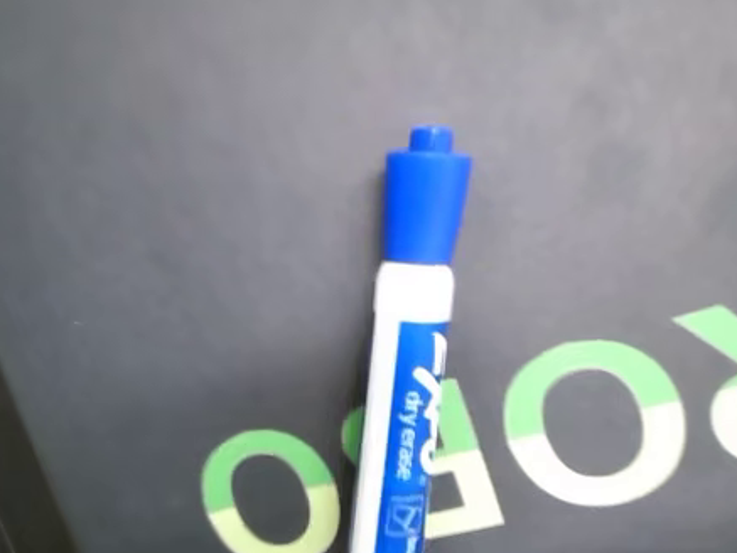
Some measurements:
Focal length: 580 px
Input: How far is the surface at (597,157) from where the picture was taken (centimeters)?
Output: ~13.1 centimeters.
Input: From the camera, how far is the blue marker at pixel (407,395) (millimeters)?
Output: ~125 millimeters.
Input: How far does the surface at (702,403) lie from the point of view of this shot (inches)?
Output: ~5.3 inches.
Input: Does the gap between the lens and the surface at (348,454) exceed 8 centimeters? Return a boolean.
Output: True
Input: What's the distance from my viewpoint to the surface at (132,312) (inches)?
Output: ~5.9 inches.
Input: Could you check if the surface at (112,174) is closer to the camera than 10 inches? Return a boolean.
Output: True
